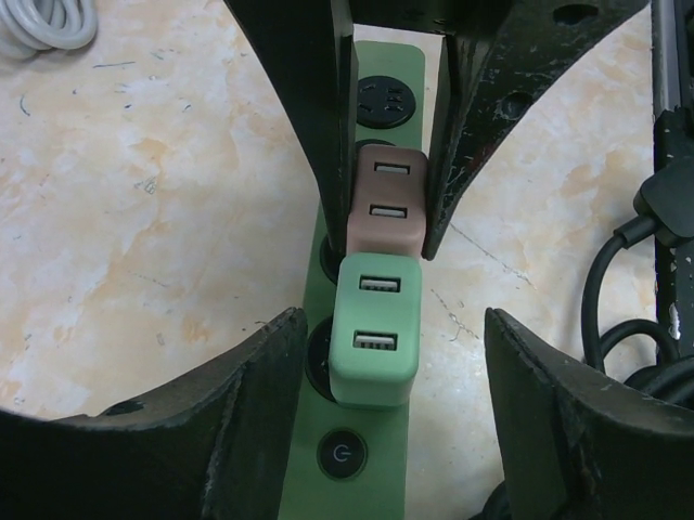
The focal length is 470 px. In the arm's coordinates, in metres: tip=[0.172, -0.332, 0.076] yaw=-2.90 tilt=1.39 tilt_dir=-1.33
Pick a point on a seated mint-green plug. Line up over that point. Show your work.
Seated mint-green plug: at (374, 325)
Spot straight below the gripper: (393, 320)
Offset right in the image ~ -0.006 m
Offset up in the image ~ -0.007 m
Image right, in the arm's axes = (cos(yaw), sin(yaw)) = (cos(-2.90), sin(-2.90)) = (-0.971, -0.239)
Image up, in the arm's axes = (-sin(yaw), cos(yaw)) = (0.239, -0.971)
Move = offset right * image right + offset up * image up = -0.006 * (-0.971, -0.239) + (-0.007) * (0.239, -0.971) = (0.004, 0.008) m
Goal = tip + move = (0.172, -0.332) + (0.004, 0.008) = (0.176, -0.324) m
Distance to move = sqrt(0.004**2 + 0.008**2) = 0.009 m
Already lined up (within 0.02 m)? 0.009 < 0.02, so yes
